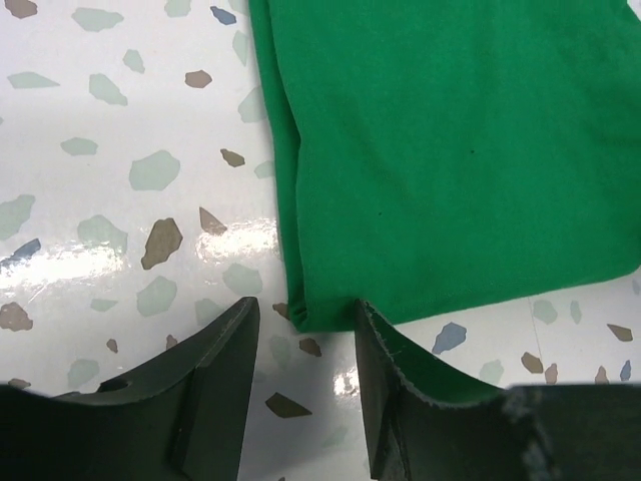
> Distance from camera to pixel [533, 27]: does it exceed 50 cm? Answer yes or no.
no
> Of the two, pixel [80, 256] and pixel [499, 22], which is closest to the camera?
pixel [80, 256]
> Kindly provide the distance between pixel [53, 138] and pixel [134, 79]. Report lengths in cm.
~3.7 cm
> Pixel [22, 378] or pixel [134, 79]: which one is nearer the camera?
pixel [22, 378]
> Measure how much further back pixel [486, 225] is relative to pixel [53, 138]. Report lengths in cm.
~4.0 cm
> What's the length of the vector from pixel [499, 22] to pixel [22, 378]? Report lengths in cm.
~25.6 cm
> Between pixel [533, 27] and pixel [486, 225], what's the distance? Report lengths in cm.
~11.5 cm
